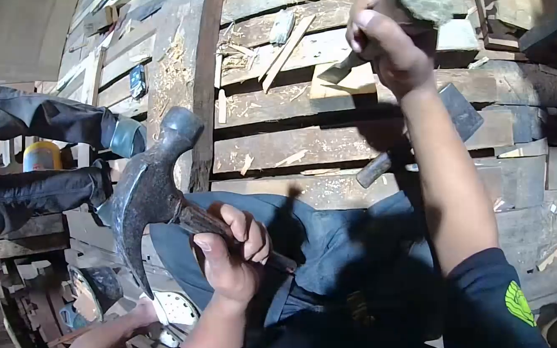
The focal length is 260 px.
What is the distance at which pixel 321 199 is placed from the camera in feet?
1.65

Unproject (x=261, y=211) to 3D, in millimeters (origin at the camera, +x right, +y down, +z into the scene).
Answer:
(-33, 72, 491)

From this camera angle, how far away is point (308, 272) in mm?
489

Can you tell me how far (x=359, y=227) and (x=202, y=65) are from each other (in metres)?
0.47

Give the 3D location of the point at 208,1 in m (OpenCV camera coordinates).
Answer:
(-0.166, -0.389, 0.474)

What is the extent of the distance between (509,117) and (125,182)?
0.59 meters

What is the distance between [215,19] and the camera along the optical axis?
52.1 cm

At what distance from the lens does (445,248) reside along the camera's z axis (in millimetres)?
253

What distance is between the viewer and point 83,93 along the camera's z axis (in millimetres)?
774

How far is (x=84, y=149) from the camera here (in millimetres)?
778

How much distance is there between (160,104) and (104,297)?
76.8cm

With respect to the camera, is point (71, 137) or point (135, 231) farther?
point (71, 137)

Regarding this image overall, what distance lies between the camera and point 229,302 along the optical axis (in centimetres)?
25.5

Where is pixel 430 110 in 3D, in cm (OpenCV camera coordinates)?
(14.3, -6.0, 20.9)

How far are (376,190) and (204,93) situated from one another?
41.3 cm

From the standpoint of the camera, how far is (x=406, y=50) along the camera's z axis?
0.15 meters

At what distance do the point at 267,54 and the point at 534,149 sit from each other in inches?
26.65

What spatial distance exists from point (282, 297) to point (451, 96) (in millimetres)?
470

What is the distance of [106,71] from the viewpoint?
2.404 ft
